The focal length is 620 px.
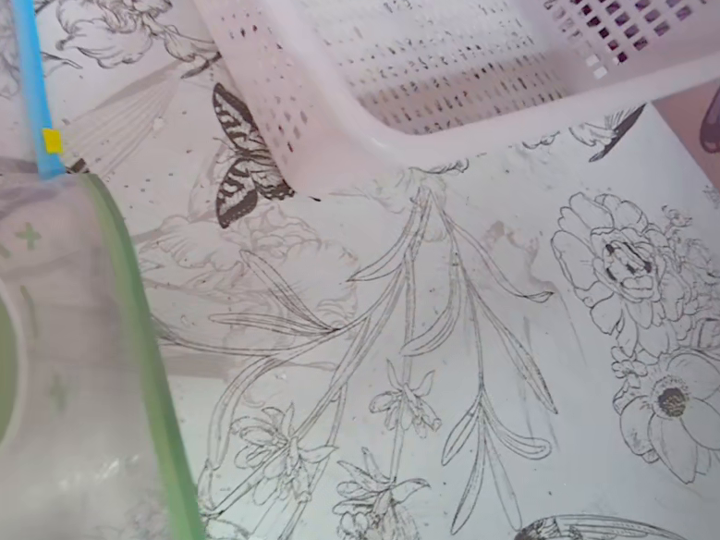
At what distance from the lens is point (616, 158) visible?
1.736 feet

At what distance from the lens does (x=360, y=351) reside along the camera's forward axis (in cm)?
34.7

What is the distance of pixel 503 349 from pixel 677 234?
0.643 feet

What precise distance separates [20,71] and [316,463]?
0.798ft

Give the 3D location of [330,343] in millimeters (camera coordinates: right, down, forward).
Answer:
(-19, 36, 339)

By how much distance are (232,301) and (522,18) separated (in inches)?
13.76

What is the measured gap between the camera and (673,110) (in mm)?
615

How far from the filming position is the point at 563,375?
1.360 feet

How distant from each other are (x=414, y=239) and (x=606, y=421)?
0.465 feet

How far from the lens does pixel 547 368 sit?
0.410 m

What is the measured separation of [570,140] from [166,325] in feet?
1.121

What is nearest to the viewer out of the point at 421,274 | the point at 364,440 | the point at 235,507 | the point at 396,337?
the point at 235,507

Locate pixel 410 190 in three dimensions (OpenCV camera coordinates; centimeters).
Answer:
(2.6, -4.7, 41.2)

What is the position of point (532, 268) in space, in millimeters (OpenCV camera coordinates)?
(98, -2, 438)

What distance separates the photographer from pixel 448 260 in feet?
1.330

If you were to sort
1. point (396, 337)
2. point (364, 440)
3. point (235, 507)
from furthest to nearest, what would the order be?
point (396, 337)
point (364, 440)
point (235, 507)

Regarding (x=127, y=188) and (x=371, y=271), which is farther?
(x=371, y=271)

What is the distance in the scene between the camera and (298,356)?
32.7 cm

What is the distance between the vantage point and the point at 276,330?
0.325 m

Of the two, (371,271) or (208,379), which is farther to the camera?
(371,271)

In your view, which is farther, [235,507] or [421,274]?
[421,274]

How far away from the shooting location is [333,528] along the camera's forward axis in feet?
0.995

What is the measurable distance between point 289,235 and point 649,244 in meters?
0.273
